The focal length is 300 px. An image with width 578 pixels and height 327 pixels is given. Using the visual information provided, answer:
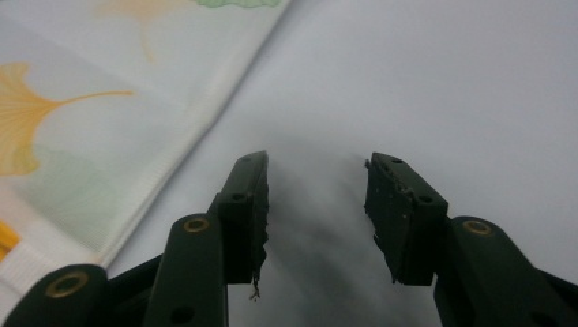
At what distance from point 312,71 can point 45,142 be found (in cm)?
12.0

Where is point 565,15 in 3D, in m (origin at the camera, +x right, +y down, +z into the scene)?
(0.157, -0.084, 0.168)

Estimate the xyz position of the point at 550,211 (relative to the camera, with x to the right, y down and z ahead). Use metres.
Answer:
(0.106, 0.020, 0.119)

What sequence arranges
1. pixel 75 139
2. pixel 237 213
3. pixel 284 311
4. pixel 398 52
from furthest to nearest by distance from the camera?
pixel 398 52 → pixel 75 139 → pixel 284 311 → pixel 237 213

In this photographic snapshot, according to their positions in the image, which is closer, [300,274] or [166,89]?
[300,274]

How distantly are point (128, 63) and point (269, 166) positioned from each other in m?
0.09

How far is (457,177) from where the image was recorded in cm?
12.4

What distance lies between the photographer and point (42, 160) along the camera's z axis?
11.9 centimetres

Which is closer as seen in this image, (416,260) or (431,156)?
(416,260)

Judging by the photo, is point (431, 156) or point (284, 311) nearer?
point (284, 311)

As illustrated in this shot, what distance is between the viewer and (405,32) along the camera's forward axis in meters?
0.16

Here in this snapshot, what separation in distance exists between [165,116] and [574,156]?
181 mm

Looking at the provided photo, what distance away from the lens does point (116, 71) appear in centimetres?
14.0

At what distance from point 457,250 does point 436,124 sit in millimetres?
85

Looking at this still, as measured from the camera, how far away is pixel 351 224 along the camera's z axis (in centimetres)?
11.4

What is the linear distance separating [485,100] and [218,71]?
0.13 meters

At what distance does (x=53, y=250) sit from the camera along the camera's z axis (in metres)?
0.10

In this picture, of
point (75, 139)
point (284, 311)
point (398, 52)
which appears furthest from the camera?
point (398, 52)

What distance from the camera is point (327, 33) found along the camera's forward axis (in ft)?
0.50

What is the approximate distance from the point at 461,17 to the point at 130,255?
7.91 inches

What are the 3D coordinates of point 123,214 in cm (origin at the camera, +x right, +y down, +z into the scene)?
(-6.3, 2.0, 11.2)

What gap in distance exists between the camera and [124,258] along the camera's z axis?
0.11 m

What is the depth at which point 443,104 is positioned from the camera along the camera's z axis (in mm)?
139
